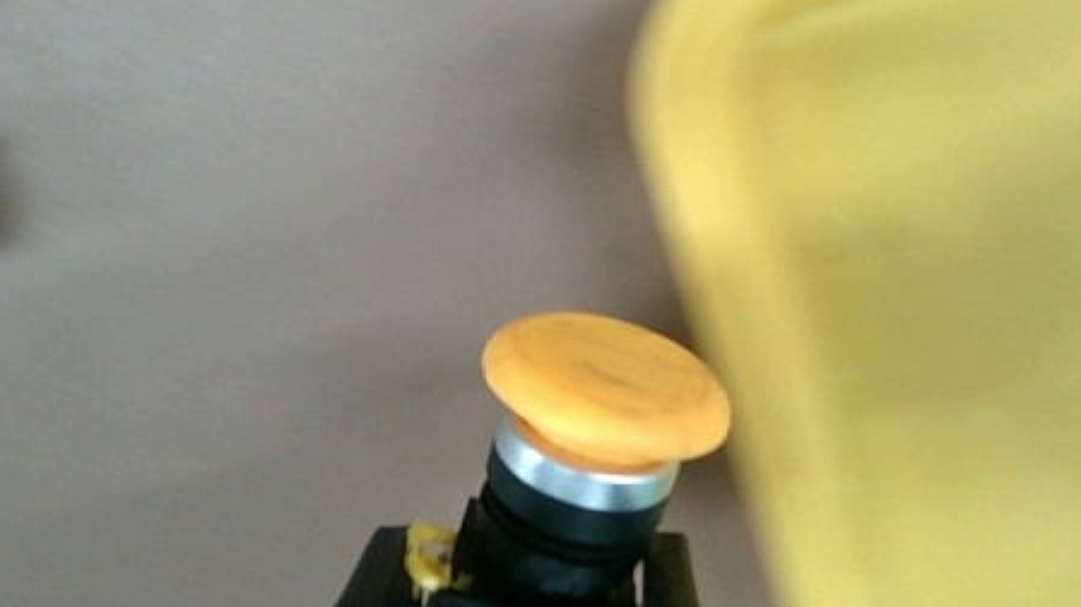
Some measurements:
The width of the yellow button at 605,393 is 4 centimeters.
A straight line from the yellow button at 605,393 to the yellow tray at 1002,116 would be 15 centimeters long.
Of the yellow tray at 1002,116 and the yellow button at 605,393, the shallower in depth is the yellow button.
